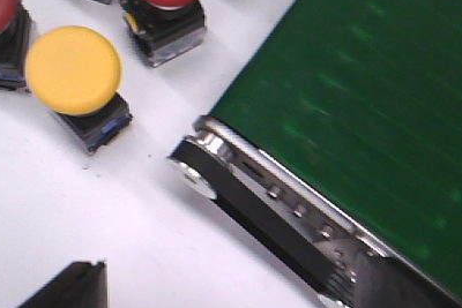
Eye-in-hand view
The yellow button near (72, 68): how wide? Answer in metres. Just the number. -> 0.039
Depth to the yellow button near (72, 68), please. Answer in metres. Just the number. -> 0.239
